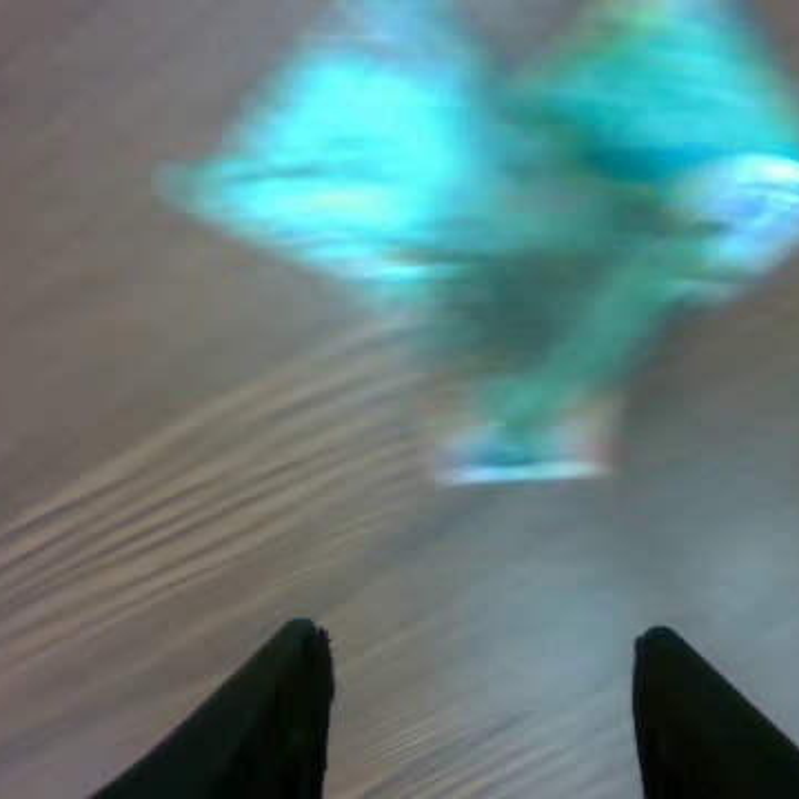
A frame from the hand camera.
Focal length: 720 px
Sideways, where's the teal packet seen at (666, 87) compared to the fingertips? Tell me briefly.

Just about 4.6 centimetres right.

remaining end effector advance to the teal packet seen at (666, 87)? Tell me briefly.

About 15.0 centimetres, forward only.

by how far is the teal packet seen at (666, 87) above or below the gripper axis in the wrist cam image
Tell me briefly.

About 6.6 centimetres up.

